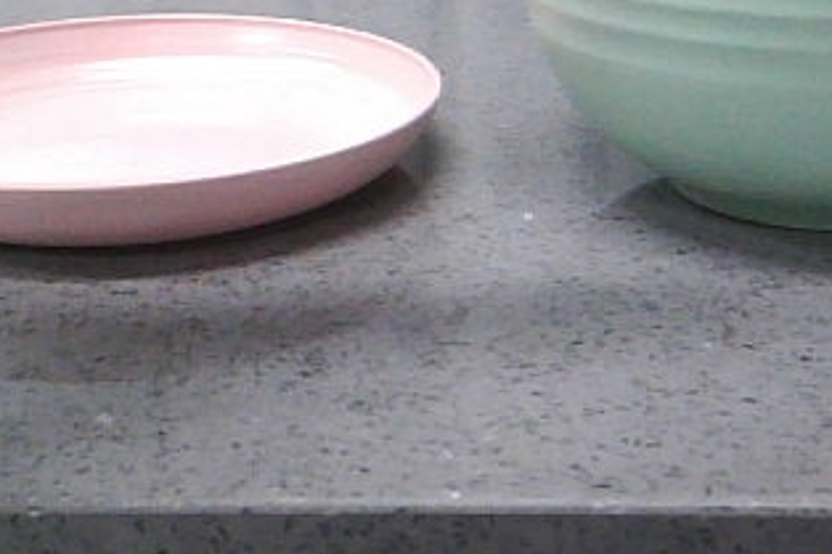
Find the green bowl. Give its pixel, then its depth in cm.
(782, 30), 30.8 cm
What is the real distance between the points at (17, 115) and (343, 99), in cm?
11.8
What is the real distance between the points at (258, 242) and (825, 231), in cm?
16.2
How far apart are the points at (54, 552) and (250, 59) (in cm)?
28.9
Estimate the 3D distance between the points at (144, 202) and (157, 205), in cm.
0.3
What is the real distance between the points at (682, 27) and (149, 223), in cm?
14.5
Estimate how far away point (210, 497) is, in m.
0.25
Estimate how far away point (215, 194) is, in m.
0.34
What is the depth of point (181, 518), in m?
0.25
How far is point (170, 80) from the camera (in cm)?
50.2
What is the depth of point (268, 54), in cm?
50.3
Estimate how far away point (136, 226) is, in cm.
34.0
